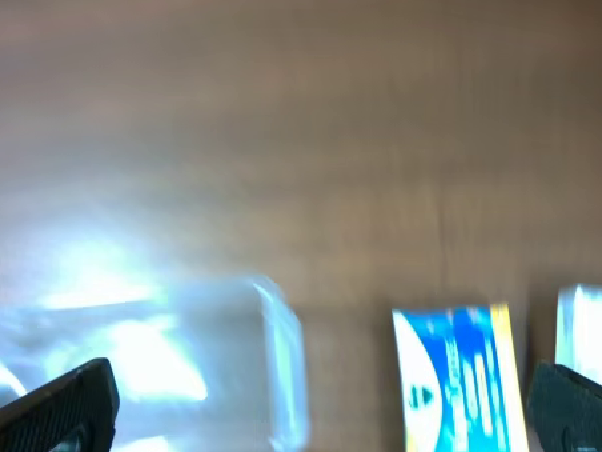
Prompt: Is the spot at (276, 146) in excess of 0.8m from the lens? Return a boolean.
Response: False

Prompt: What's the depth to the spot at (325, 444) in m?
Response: 0.329m

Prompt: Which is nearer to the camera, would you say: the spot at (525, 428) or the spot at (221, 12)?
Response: The spot at (525, 428)

